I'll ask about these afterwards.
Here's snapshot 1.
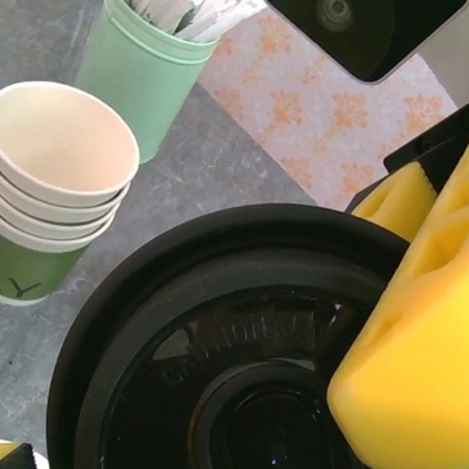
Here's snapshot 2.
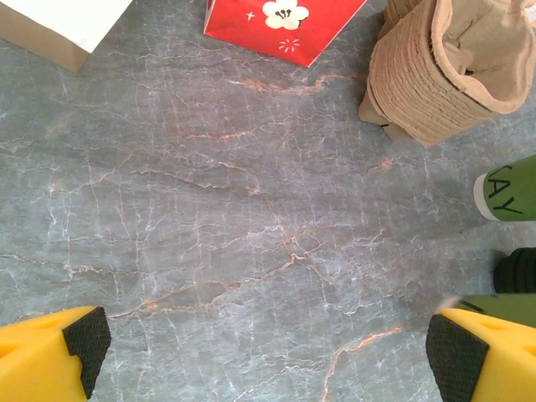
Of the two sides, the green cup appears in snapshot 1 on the left.
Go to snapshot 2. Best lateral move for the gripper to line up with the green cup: right.
